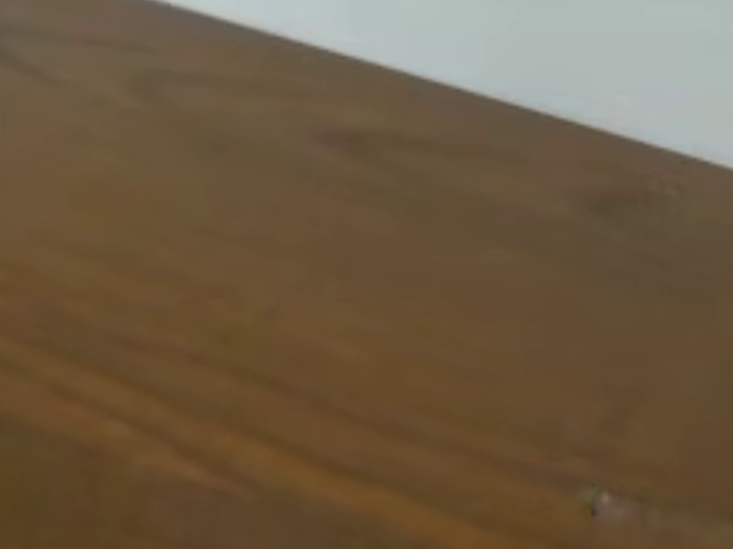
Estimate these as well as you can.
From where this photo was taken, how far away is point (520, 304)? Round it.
about 17 in
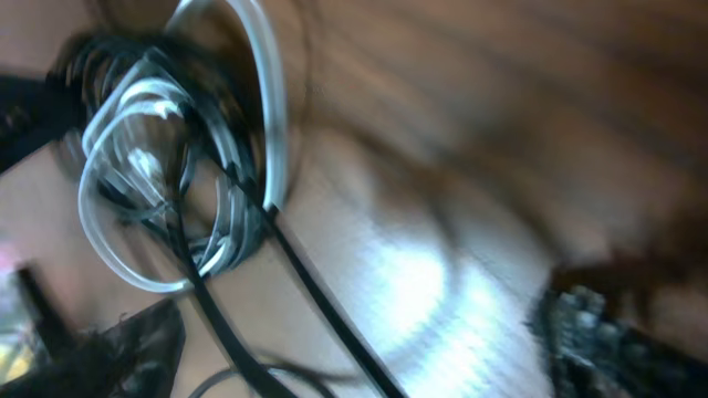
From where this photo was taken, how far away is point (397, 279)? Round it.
about 5 in
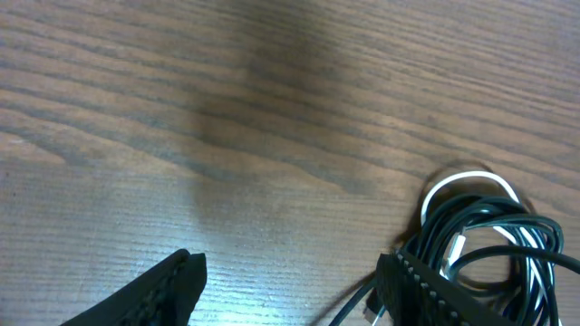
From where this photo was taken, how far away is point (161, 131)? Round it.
about 7 in
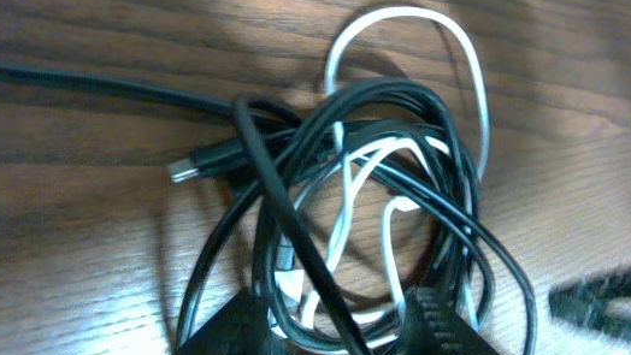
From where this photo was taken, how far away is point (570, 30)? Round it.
about 9 in
